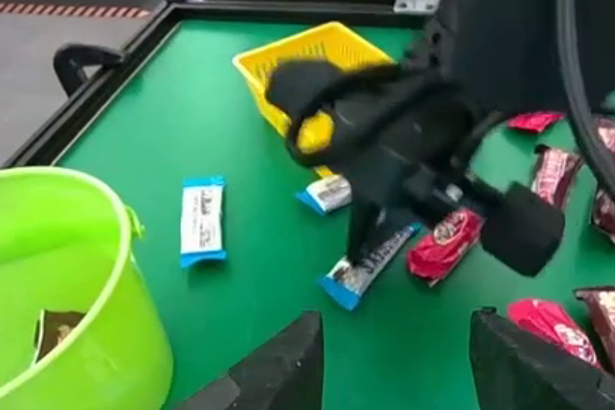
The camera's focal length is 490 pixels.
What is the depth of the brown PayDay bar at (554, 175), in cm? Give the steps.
Real size: about 3.0 cm
Edge pixels: (534, 167), (572, 183)
Size in pixels = sqrt((572 - 534)^2 + (183 - 167)^2) = 41 px
Depth = focal length * real size / size in pixels = 490 * 3.0 / 41 = 35.9 cm
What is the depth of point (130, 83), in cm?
52.9
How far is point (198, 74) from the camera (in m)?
0.532
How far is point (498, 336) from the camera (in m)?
0.089
